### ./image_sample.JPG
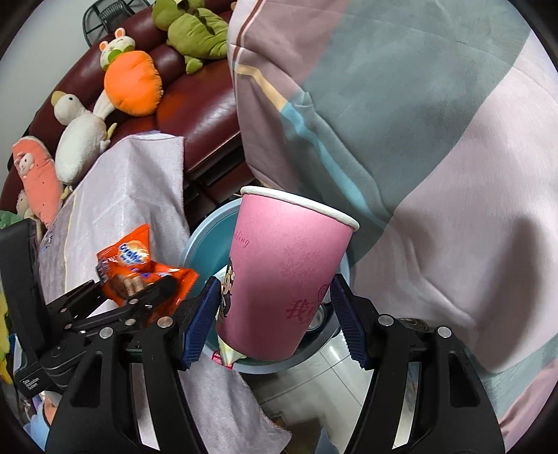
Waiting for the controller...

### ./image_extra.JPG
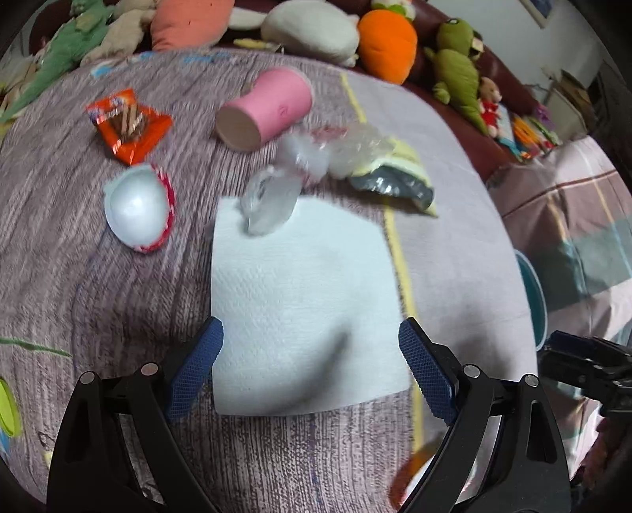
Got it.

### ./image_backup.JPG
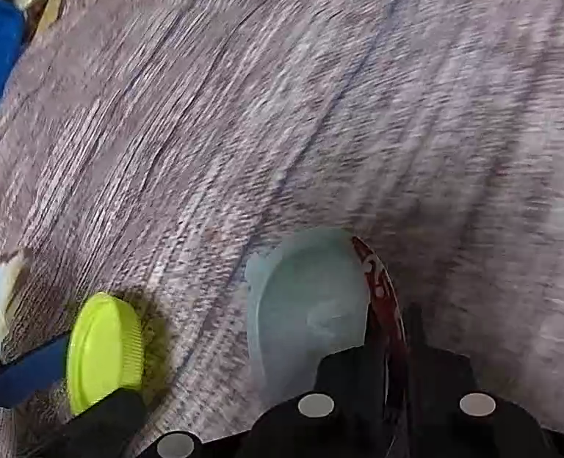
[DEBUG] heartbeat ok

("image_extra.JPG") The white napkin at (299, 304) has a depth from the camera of 13.2 cm.
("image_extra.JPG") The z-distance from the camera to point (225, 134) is 19.5 cm.
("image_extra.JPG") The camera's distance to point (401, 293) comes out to 18.6 cm.
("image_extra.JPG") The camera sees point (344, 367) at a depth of 13.9 cm.
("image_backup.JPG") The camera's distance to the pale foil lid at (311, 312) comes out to 13.0 cm.
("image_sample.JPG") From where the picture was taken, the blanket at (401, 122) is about 8.8 cm away.
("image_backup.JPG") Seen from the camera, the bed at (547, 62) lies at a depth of 14.9 cm.
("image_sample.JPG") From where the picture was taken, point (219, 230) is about 31.9 cm away.
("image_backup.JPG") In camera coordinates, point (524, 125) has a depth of 14.6 cm.
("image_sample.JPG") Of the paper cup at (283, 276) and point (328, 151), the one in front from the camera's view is the paper cup at (283, 276).
